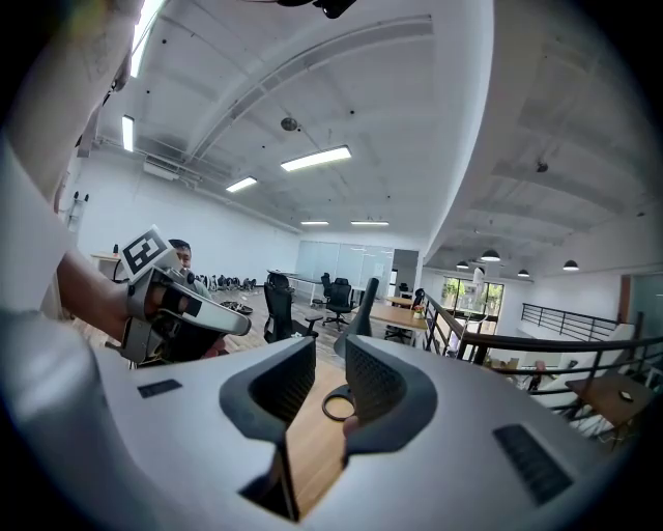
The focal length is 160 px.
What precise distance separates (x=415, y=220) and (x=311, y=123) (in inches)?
173.31

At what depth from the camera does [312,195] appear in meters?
5.005

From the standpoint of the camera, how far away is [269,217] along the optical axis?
18.190 ft

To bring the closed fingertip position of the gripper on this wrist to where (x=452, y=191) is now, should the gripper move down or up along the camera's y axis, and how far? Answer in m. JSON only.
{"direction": "up", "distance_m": 0.857}

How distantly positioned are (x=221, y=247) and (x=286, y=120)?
445.6 cm

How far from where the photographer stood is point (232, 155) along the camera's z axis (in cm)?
307.1

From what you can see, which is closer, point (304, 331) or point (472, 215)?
point (304, 331)

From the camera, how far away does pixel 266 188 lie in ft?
15.836

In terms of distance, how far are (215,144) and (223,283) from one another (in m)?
3.973

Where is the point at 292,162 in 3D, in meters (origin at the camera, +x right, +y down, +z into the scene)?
(-0.618, -1.560, 2.164)

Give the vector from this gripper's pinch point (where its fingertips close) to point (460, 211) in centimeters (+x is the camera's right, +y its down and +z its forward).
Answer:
(148.4, -63.6, 134.0)

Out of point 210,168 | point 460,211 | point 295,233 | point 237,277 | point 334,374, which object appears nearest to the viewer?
point 334,374

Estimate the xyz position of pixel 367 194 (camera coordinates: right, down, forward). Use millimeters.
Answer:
(1047, -2005, 4368)

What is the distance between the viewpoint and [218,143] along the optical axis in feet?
8.490

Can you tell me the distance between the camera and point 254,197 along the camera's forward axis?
16.172 feet

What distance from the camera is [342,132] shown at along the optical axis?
2282mm

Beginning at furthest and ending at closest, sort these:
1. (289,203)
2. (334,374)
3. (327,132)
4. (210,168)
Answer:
(289,203)
(210,168)
(327,132)
(334,374)

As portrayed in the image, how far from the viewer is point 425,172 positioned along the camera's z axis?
2.808 m

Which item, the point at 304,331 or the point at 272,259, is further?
the point at 272,259

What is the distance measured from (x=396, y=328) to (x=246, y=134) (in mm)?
5245

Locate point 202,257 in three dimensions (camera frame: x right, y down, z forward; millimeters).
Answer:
(-3917, -121, 3915)

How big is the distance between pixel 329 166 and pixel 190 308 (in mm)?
3974

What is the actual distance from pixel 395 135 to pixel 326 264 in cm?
477.0

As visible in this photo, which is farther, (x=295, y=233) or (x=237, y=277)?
(x=295, y=233)

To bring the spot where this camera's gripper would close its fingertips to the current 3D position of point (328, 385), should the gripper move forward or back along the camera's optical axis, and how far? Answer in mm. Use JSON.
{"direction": "forward", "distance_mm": 496}

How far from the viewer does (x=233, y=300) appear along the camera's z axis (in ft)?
12.341

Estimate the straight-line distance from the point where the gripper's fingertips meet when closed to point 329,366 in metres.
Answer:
0.832
